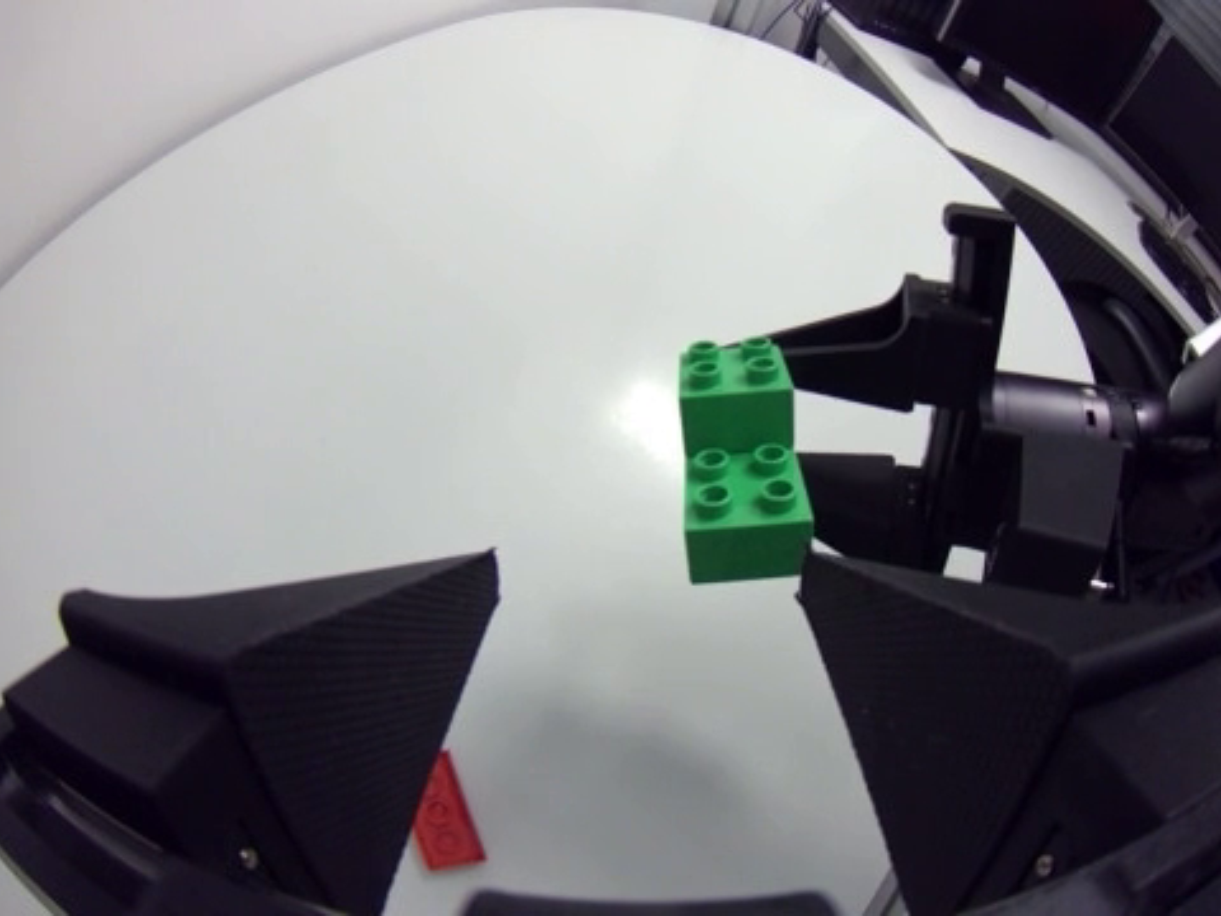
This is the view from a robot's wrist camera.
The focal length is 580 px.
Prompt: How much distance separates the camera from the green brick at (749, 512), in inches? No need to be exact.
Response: ~5 inches

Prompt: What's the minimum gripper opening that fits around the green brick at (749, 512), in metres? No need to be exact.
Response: ~0.03 metres

